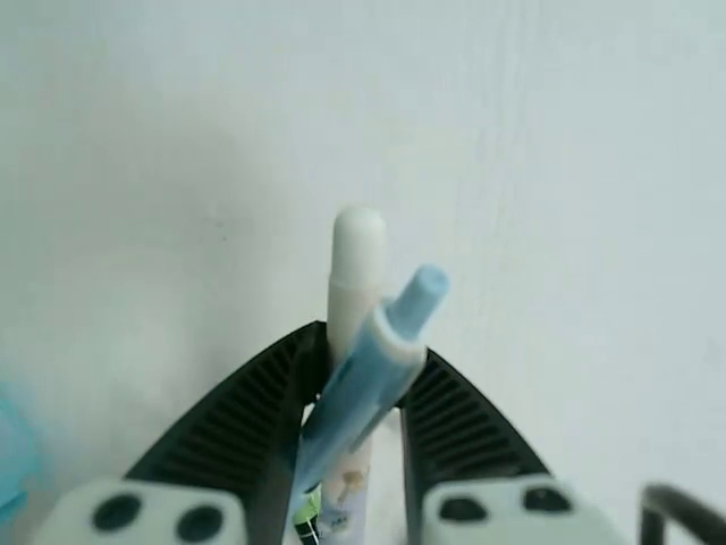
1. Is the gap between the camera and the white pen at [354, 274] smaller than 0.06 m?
No
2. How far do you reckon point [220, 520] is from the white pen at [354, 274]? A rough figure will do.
As the crow flies, point [220, 520] to the white pen at [354, 274] is 0.06 m.
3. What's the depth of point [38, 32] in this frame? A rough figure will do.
Point [38, 32] is at a depth of 0.20 m.
